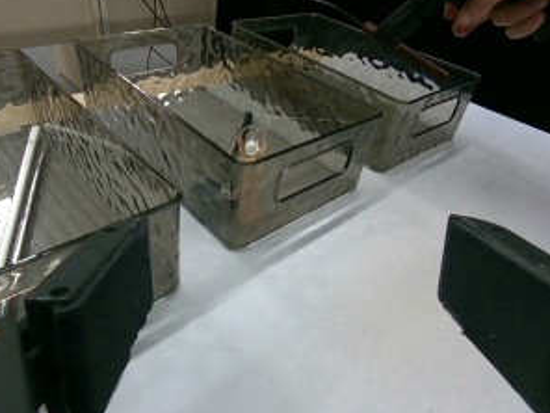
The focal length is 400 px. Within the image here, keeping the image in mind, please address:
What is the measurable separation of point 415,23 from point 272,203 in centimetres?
23.0

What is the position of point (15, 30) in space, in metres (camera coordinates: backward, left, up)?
(-0.752, 0.493, 0.334)

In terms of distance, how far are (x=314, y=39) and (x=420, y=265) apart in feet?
1.345

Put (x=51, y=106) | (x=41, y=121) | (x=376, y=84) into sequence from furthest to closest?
(x=376, y=84)
(x=41, y=121)
(x=51, y=106)

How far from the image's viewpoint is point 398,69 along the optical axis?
1.684ft

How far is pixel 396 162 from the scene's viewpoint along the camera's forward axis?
41.4 cm

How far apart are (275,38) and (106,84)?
287 millimetres

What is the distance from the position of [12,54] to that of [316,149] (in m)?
0.278

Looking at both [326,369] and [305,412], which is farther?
[326,369]

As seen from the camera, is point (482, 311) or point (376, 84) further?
point (376, 84)

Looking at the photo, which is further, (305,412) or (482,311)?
(305,412)

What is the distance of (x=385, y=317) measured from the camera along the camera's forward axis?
0.266m

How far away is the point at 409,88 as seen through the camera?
0.508 meters

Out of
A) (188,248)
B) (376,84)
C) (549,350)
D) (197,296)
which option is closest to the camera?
(549,350)

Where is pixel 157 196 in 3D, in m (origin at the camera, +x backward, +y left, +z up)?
(-0.241, 0.071, 0.006)

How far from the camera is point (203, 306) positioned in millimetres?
255

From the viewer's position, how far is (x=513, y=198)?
0.401 m

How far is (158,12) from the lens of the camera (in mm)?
963

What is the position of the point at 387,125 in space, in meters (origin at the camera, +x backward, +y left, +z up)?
(-0.378, -0.104, 0.075)

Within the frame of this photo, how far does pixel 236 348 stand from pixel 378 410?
0.277 feet

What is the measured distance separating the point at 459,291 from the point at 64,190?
0.312 meters

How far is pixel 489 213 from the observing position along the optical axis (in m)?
0.377

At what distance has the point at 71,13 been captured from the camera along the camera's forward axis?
810 mm
